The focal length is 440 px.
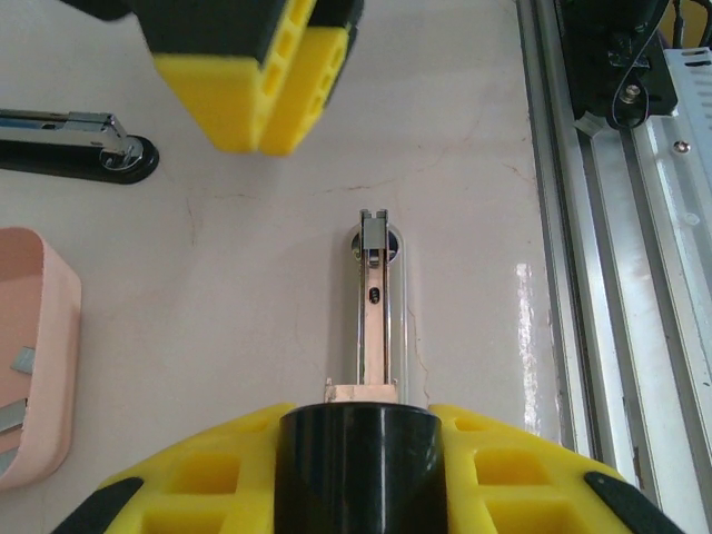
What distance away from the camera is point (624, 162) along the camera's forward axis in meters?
0.294

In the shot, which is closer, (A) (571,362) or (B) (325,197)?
(A) (571,362)

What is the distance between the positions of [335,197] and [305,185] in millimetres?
22

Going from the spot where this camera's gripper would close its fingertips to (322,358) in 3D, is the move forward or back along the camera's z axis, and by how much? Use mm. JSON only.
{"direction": "forward", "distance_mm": 147}

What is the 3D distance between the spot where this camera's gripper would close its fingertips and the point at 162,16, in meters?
0.129

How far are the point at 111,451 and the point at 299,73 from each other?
207mm

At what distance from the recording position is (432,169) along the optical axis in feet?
0.961

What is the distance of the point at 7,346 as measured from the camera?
24.3cm

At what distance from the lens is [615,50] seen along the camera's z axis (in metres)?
0.312

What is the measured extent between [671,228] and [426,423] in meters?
0.278

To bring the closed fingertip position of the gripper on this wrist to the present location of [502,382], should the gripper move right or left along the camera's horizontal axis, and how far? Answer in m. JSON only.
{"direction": "right", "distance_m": 0.076}

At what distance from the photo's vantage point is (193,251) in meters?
0.269

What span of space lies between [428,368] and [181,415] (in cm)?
13.3

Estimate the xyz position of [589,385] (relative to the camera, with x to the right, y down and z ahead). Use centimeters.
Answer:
(12.5, 6.4, 23.4)

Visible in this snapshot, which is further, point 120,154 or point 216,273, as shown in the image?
point 120,154

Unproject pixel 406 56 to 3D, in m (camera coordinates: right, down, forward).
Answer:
(0.039, -0.163, 0.339)

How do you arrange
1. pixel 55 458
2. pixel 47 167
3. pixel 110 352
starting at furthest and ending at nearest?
pixel 47 167, pixel 110 352, pixel 55 458

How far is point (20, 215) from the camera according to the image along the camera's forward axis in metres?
0.282

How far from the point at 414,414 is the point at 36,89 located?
39.6 cm

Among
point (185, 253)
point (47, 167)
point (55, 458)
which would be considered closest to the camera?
point (55, 458)

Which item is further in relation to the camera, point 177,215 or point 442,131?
point 442,131

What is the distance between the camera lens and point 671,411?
22.7cm

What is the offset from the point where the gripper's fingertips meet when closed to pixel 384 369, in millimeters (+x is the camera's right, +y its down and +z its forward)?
(13, 20, 140)

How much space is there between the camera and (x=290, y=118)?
0.198 m

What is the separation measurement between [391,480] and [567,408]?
0.202 meters

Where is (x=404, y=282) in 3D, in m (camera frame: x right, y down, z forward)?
(0.028, 0.009, 0.259)

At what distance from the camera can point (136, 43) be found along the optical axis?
0.349 m
